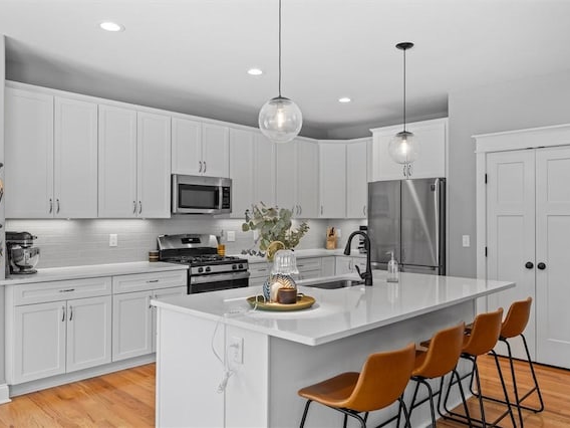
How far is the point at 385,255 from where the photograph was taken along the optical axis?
534 centimetres

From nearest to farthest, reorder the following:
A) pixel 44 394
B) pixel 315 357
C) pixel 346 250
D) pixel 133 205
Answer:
pixel 315 357, pixel 346 250, pixel 44 394, pixel 133 205

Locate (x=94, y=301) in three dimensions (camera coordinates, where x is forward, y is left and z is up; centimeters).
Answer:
(409, 159, -73)

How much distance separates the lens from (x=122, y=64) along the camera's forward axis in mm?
4159

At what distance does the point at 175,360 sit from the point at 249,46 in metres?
2.36

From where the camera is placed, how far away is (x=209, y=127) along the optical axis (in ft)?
17.4

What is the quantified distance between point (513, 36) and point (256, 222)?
242 cm

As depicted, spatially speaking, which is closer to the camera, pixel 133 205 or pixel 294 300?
pixel 294 300

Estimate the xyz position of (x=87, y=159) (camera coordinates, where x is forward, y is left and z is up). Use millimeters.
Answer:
(4334, 1748, 485)

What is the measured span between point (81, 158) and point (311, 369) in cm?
297

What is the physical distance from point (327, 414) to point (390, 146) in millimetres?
2078

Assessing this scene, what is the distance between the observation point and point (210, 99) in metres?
5.37

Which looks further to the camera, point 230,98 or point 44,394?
point 230,98

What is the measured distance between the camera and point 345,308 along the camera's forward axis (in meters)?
2.55

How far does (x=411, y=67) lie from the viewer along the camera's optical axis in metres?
4.23

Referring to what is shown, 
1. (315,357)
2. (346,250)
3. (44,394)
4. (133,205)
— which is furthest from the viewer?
(133,205)

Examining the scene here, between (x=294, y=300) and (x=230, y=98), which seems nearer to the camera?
(x=294, y=300)

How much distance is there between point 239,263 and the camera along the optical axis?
513 centimetres

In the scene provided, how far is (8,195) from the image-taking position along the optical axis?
386cm

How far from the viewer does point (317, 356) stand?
8.02 ft

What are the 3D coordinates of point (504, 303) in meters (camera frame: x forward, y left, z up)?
(4.63, -2.11, -0.86)

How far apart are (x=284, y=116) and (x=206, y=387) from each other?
150cm

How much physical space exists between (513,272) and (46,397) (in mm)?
4161
